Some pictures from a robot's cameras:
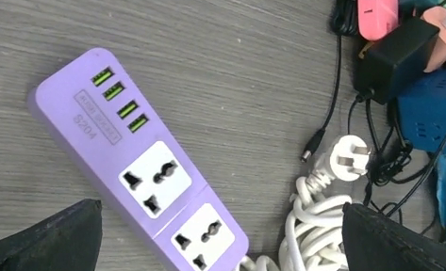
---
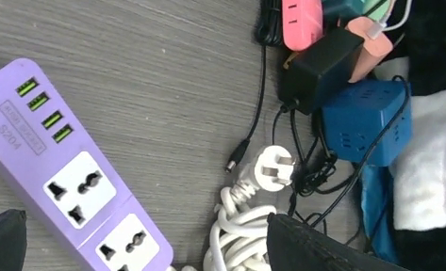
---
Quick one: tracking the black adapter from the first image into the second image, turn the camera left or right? left
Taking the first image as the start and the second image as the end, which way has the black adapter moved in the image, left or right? left
